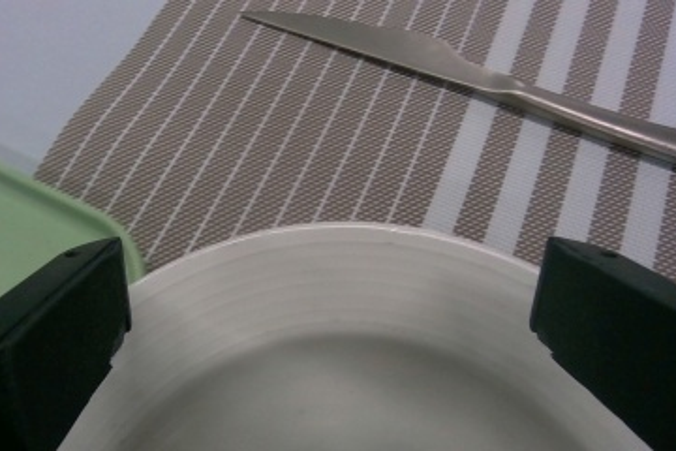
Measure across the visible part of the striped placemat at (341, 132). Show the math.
Physical size ≈ 21.9 cm
Edges: (67, 125), (593, 140)
Size in the image = √((593 - 67)² + (140 - 125)²) = 526 px
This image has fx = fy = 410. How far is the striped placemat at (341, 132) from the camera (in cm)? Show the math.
Distance = focal length × physical size / size in the image = 410 × 21.9 / 526 = 17.1 cm
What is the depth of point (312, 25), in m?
0.189
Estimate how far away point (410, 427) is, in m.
0.121
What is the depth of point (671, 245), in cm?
14.6
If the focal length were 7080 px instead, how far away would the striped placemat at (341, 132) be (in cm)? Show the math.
Distance = focal length × physical size / size in the image = 7080 × 21.9 / 526 = 294.8 cm
